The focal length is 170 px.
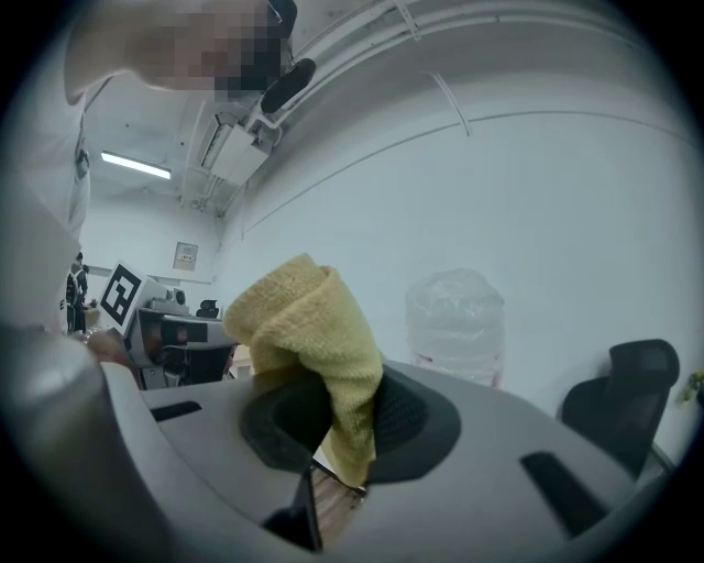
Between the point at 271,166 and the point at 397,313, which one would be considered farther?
the point at 271,166

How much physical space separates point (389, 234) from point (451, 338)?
532mm

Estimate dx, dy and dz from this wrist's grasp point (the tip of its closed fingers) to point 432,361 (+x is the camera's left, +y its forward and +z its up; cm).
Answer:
(-20.5, 26.2, -15.8)

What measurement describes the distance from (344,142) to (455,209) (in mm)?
929

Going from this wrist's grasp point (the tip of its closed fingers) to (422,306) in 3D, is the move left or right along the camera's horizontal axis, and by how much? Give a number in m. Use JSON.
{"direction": "right", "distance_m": 0.188}

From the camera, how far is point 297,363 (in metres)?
0.086

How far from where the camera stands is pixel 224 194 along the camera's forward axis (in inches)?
90.62

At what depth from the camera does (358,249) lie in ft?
2.767

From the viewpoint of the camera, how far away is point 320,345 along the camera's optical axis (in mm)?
71

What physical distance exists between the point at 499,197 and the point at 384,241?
1.712 ft

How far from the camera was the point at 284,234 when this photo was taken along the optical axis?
128.4 cm

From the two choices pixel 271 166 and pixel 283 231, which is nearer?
pixel 283 231

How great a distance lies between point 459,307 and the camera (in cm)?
33.4

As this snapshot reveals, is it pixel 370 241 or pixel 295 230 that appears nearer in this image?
pixel 370 241

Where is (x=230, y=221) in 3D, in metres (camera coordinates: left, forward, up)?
(2.135, 2.429, 0.960)

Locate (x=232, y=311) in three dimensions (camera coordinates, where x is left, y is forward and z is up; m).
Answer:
(0.062, 0.074, -0.018)

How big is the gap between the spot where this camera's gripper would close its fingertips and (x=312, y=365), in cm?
3.3

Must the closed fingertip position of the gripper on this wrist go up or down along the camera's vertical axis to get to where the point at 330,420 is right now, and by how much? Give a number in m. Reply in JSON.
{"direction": "down", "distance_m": 0.038}

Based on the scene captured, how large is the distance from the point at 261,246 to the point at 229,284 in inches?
43.13

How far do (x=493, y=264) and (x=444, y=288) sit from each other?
1.028ft

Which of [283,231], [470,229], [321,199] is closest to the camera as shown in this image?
[470,229]

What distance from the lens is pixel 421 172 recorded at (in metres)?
0.677

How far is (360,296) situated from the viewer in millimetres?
808

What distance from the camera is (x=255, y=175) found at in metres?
2.005

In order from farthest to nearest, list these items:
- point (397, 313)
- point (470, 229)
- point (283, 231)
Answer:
point (283, 231), point (397, 313), point (470, 229)

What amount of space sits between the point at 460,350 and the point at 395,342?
37.3 centimetres

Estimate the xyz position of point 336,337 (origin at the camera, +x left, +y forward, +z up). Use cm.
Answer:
(0.8, 7.4, -2.8)
